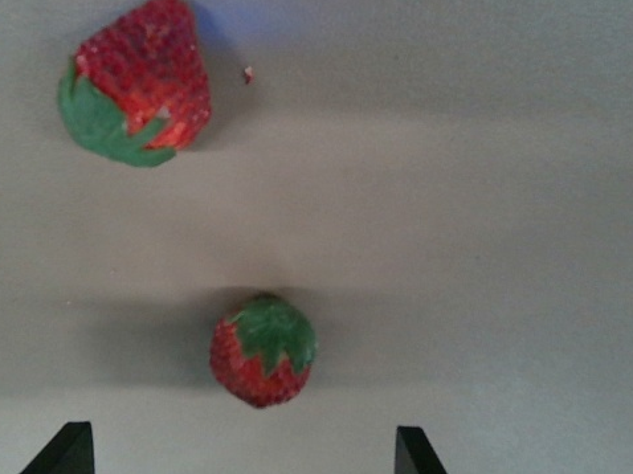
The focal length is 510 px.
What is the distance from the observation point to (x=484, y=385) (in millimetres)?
192

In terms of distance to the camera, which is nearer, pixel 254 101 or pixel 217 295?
pixel 254 101

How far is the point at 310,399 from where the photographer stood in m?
0.189

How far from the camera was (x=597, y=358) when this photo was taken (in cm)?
19.1

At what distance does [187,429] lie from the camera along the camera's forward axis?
191mm

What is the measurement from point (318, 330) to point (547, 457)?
0.397 ft

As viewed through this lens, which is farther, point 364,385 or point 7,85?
point 364,385

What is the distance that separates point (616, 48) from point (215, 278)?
12.7 centimetres

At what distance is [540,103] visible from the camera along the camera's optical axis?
0.142 m

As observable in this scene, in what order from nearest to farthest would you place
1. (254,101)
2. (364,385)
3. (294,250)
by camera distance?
(254,101) → (294,250) → (364,385)

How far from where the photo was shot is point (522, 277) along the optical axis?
0.556ft

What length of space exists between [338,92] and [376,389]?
4.33 inches

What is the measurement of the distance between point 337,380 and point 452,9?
124 mm

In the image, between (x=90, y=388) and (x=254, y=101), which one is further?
(x=90, y=388)

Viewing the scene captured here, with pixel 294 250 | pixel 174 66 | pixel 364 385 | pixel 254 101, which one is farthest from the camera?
pixel 364 385

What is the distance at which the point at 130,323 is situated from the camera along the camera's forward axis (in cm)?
16.5

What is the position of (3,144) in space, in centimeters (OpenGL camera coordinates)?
(-8.4, 2.5, -13.2)

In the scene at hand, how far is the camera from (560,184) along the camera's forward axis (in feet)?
0.506

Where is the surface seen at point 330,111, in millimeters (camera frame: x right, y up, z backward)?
(4, 33, -137)

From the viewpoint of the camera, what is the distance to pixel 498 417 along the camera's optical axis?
202 millimetres

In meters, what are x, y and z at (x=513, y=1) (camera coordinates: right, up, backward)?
(0.047, 0.057, -0.128)

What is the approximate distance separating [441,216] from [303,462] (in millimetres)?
118
